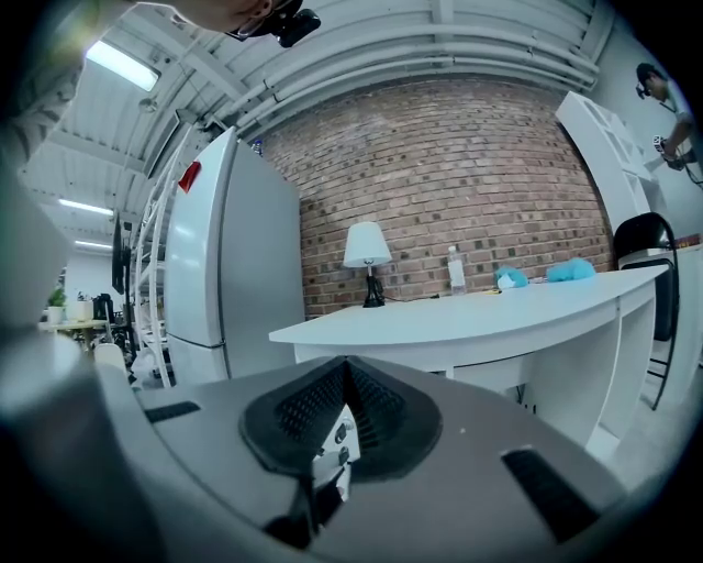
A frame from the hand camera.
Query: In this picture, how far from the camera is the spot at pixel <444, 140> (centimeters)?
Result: 73.4 centimeters.
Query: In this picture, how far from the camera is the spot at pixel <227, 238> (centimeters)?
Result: 48.1 centimeters.
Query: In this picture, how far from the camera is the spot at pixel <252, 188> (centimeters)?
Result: 58.9 centimeters.
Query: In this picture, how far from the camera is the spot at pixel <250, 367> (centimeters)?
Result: 49.8 centimeters.
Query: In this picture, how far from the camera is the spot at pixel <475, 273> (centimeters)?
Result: 67.4 centimeters.
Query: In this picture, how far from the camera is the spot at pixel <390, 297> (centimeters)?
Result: 79.9 centimeters.
